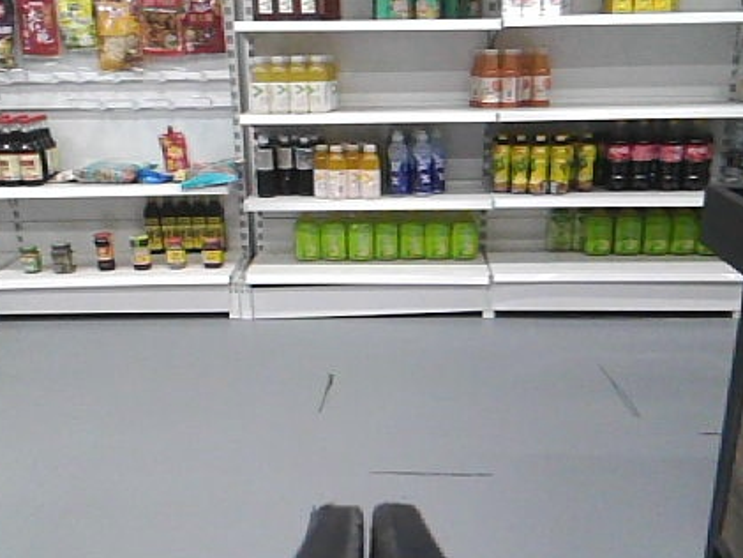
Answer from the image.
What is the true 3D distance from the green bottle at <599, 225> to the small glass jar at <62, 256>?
about 2000mm

